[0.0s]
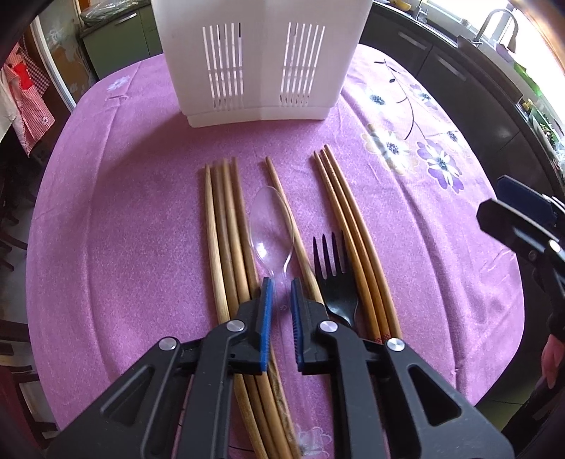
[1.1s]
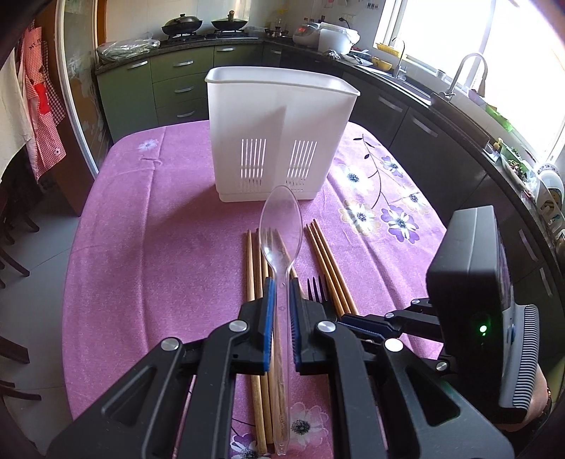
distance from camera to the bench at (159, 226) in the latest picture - 9.4 inches.
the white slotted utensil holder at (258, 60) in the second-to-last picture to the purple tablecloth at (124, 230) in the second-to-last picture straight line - 6.2 inches.
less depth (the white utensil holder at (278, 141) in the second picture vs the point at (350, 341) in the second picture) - The point at (350, 341) in the second picture.
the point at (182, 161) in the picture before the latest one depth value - 6.2 inches.
